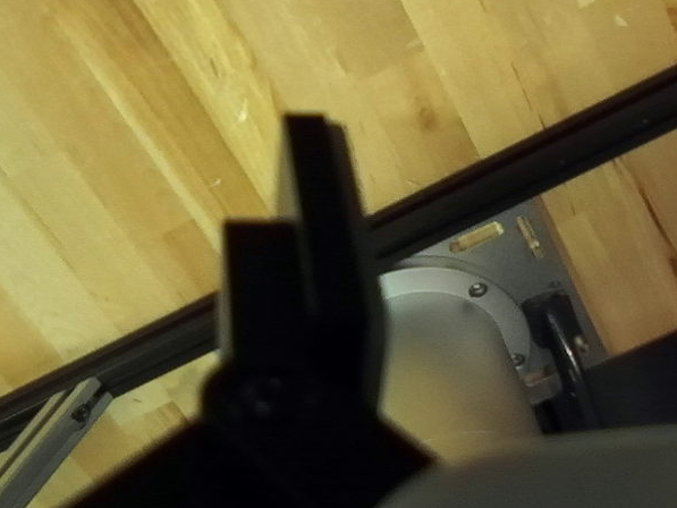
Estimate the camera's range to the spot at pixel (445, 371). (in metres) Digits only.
0.569
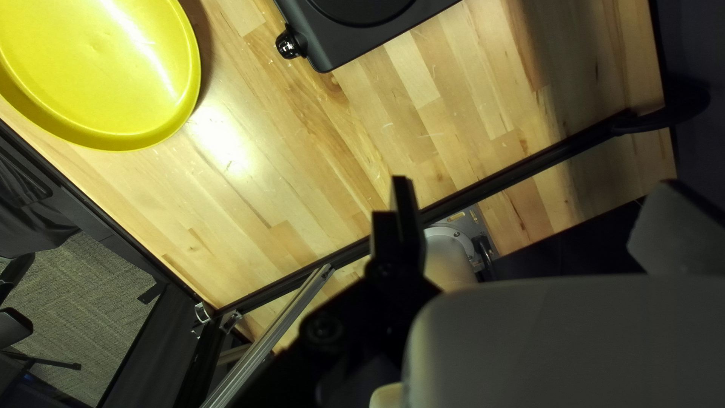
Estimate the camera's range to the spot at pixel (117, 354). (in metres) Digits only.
2.148
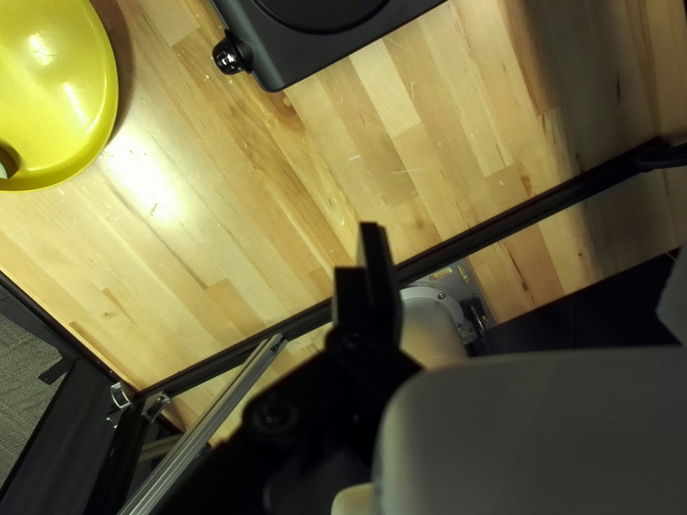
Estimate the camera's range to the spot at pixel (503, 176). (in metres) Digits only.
0.572
